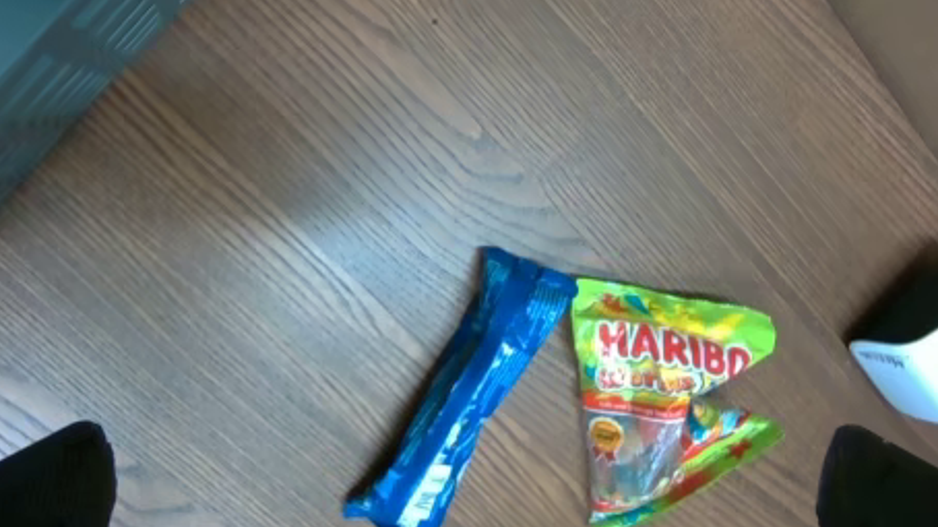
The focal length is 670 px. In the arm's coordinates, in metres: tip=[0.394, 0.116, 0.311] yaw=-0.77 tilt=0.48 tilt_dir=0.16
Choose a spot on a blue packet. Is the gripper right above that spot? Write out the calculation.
Blue packet: at (525, 294)
Where the gripper would land: (297, 239)
Gap right in the image ≈ 0.125 m
Gap up in the image ≈ -0.030 m
Image right, in the arm's axes = (cos(yaw), sin(yaw)) = (cos(-0.77), sin(-0.77)) = (0.718, -0.696)
Image up, in the arm's axes = (-sin(yaw), cos(yaw)) = (0.696, 0.718)
Move = gap right · image right + gap up · image up = 0.125 · (0.718, -0.696) + (-0.030) · (0.696, 0.718) = (0.069, -0.109) m
Goal = tip + move = (0.394, 0.116) + (0.069, -0.109) = (0.463, 0.007) m
Distance to move = √(0.069² + (-0.109)²) = 0.129 m
Lined up (within 0.02 m)? 0.129 ≥ 0.02, so no
